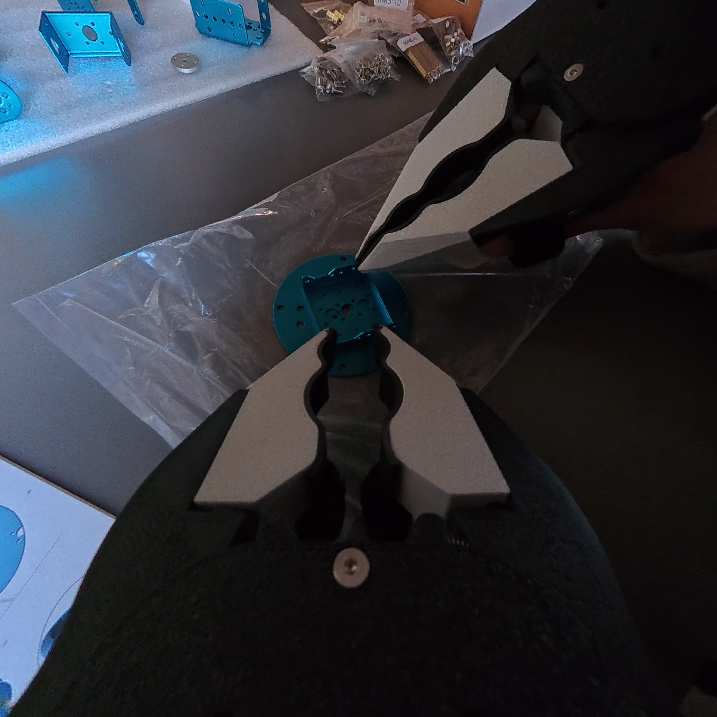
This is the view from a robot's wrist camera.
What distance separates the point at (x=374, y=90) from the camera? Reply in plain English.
It's 0.252 meters away.
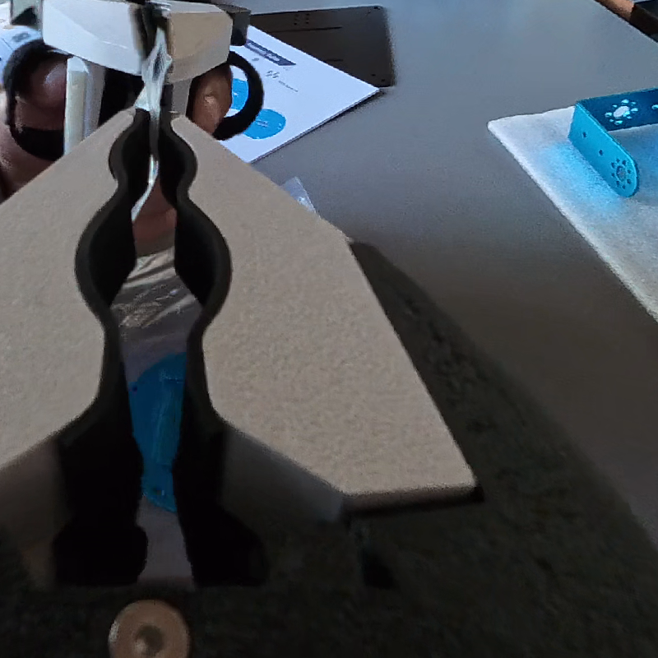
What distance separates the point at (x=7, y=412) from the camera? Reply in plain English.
It's 0.069 meters away.
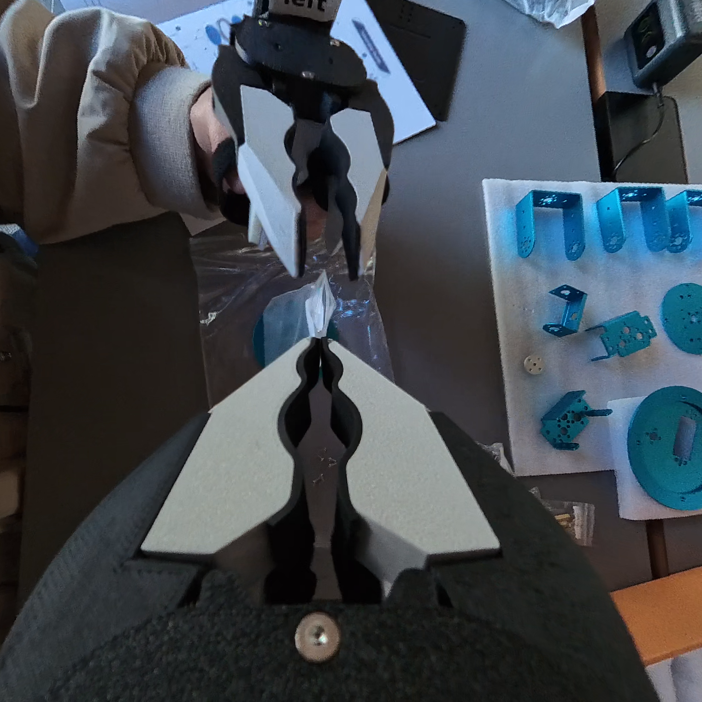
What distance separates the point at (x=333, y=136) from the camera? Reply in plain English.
It's 0.199 meters away.
